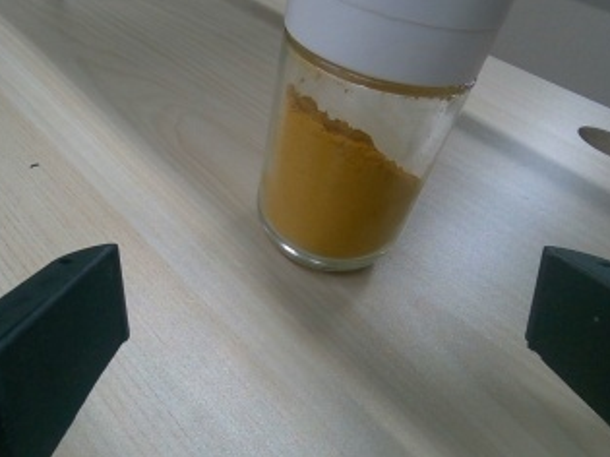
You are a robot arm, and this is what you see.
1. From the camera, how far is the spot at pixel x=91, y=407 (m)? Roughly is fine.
About 0.10 m from the camera.
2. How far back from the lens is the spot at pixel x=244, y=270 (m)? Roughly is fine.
Roughly 0.14 m.
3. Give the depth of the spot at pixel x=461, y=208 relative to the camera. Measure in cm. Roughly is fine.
19 cm or so.
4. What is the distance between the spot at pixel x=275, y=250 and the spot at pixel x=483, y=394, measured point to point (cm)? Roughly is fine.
Roughly 8 cm in a straight line.
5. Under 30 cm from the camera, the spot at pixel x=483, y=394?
yes
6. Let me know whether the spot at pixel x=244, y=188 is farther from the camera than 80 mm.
yes
